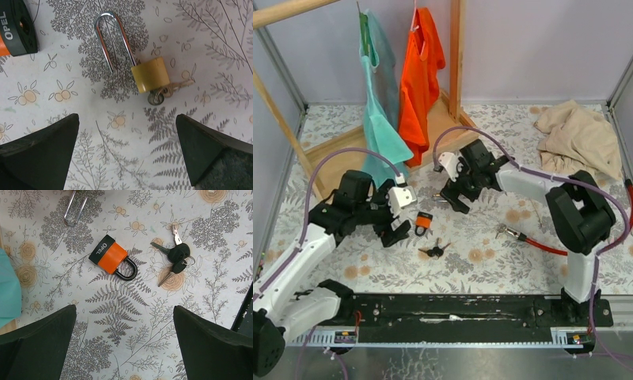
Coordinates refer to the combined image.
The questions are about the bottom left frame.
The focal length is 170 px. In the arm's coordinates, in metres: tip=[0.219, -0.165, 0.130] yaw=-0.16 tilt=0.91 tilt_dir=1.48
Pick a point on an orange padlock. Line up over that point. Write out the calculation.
Orange padlock: pixel (113, 258)
Spot straight below the gripper: (132, 301)
Gap right in the image ≈ -0.027 m
Gap up in the image ≈ 0.062 m
Image right, in the arm's axes = (cos(yaw), sin(yaw)) = (cos(-0.16), sin(-0.16)) = (0.987, -0.159)
Image up, in the arm's axes = (-sin(yaw), cos(yaw)) = (0.159, 0.987)
Move = gap right · image right + gap up · image up = -0.027 · (0.987, -0.159) + 0.062 · (0.159, 0.987) = (-0.017, 0.065) m
Target = tip + move = (0.219, -0.165) + (-0.017, 0.065) = (0.202, -0.100) m
Distance to move = √((-0.017)² + 0.065²) = 0.067 m
Lined up before moving (within 0.02 m)? 0.067 ≥ 0.02, so no
